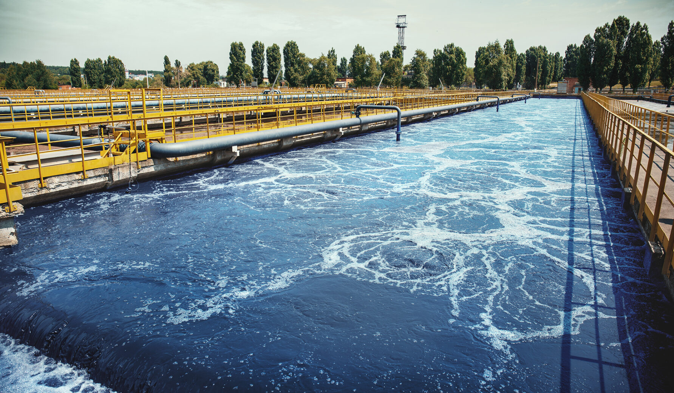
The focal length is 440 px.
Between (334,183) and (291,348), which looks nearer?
(291,348)

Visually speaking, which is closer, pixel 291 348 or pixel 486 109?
pixel 291 348

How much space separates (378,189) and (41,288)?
26.3 ft

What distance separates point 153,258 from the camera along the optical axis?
7496 millimetres

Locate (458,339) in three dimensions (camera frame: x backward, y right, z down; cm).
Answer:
(-529, 146, 171)

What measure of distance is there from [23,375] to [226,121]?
22.6 m

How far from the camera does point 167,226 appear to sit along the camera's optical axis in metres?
9.06

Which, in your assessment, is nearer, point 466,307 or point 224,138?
point 466,307

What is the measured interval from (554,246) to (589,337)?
2901 millimetres

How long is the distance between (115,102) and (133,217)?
1977cm

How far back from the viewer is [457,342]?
523 centimetres

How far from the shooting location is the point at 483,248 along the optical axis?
7.83m

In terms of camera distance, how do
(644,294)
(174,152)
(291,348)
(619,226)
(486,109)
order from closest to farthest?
(291,348) → (644,294) → (619,226) → (174,152) → (486,109)

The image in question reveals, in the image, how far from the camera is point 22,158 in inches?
489

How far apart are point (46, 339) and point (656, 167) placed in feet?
35.3

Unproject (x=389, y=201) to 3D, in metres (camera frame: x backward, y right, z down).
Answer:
(-10.83, 1.30, 0.13)

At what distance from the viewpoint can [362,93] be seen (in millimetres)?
47062

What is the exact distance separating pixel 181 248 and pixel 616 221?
877cm

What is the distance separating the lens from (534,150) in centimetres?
1917

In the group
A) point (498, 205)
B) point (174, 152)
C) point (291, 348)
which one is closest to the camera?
point (291, 348)

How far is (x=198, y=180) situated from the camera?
13.3 meters

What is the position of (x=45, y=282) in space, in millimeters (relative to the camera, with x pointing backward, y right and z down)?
(-6617, -4381, 1286)

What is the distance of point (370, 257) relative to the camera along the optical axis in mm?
7477
